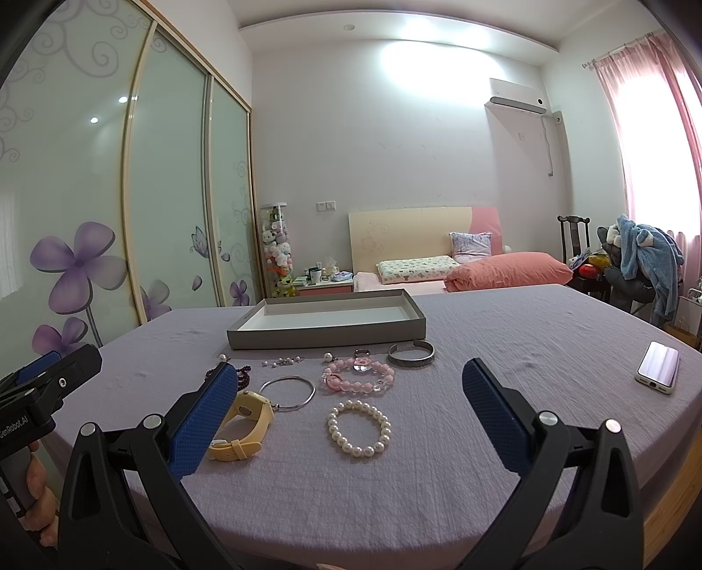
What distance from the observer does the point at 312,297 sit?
614mm

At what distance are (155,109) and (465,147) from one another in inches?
102.38

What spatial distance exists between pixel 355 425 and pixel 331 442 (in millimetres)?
31

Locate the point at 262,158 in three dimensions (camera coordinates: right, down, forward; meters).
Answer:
(-0.872, -1.237, 2.350)

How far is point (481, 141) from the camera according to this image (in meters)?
2.26

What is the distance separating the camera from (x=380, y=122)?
2.26 metres

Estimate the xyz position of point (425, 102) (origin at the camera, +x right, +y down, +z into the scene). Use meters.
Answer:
(0.742, -1.829, 2.195)

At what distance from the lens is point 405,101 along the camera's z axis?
219.9 centimetres

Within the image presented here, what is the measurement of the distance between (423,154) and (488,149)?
0.73m

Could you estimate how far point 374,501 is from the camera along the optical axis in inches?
5.71

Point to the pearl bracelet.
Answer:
(359, 430)

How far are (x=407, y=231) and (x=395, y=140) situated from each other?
892mm

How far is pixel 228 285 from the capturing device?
1.84 meters

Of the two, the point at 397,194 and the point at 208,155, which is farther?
the point at 397,194

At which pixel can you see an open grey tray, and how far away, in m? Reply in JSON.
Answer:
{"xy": [327, 340], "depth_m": 0.411}

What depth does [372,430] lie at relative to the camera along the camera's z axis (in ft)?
0.74

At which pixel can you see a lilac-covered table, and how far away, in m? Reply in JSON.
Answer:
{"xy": [505, 333], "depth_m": 0.383}

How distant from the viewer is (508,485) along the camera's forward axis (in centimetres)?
13.1

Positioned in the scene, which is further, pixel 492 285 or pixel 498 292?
pixel 492 285

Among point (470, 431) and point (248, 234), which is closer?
point (470, 431)
